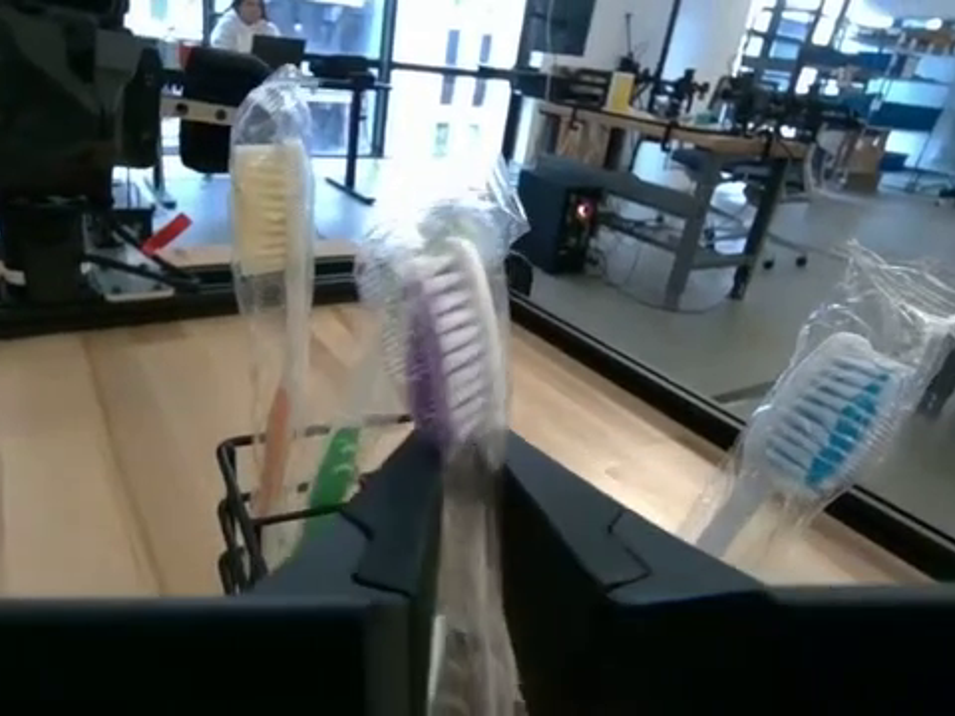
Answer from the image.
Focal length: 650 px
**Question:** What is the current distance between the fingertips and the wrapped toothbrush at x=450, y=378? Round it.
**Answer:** 0.02 metres

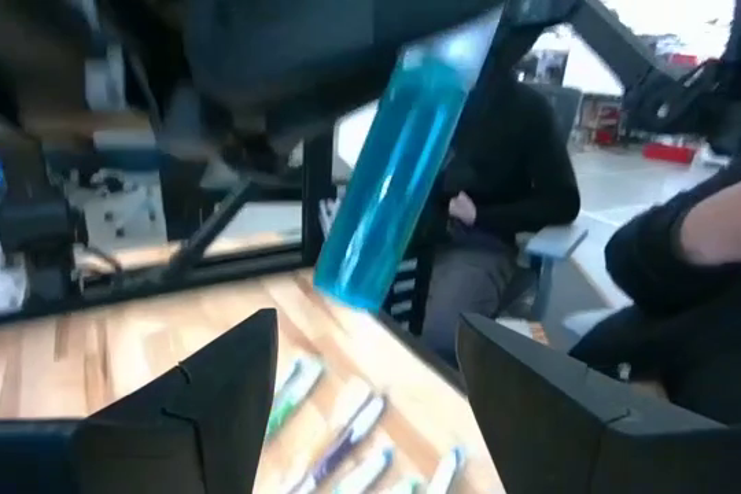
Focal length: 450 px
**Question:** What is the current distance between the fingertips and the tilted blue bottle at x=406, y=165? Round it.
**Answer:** 0.04 metres

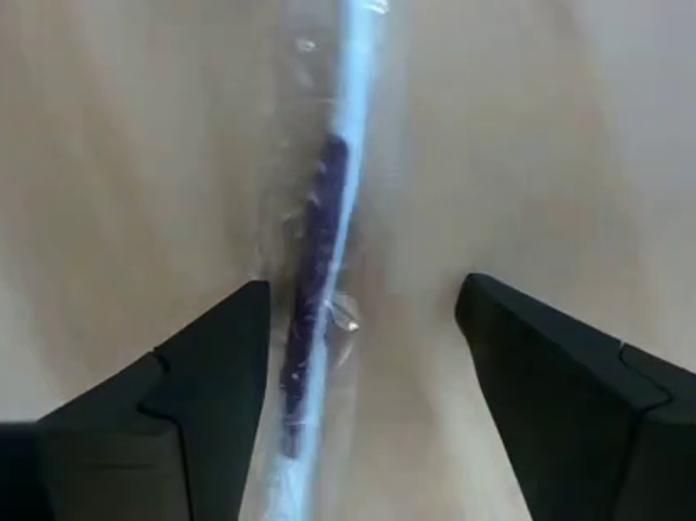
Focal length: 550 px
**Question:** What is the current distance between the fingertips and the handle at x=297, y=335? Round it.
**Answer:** 0.02 metres

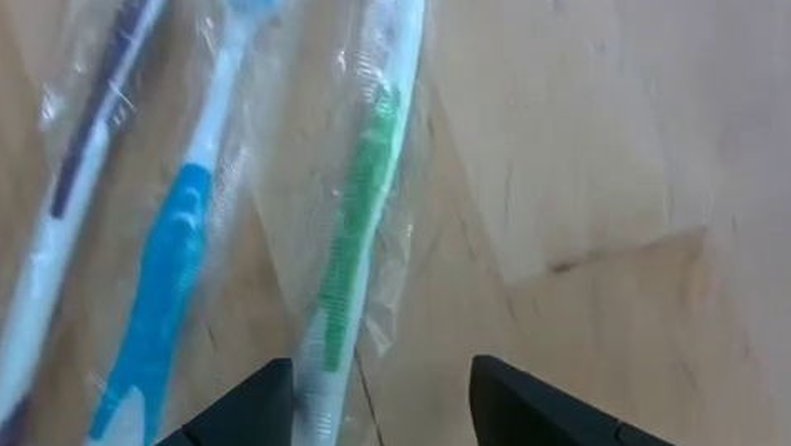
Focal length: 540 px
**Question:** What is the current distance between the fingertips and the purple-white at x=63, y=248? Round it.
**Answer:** 0.08 metres

